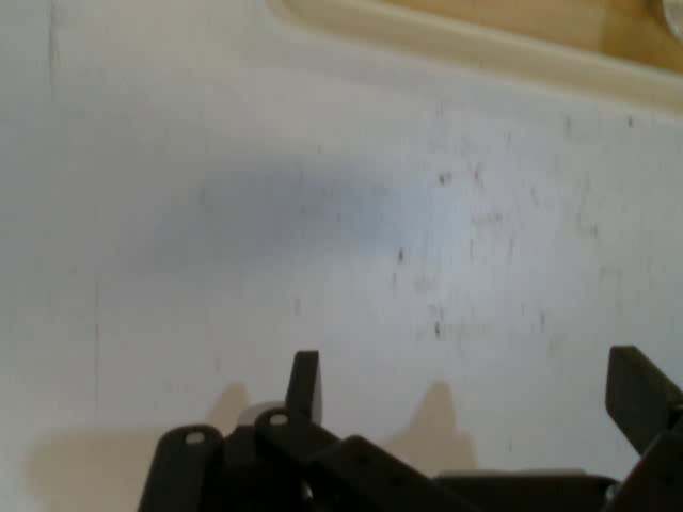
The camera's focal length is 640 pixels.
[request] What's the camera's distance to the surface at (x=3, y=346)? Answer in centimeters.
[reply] 27.8
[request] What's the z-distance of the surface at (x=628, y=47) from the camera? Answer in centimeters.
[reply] 31.8
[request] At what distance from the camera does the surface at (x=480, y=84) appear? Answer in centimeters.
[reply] 30.8
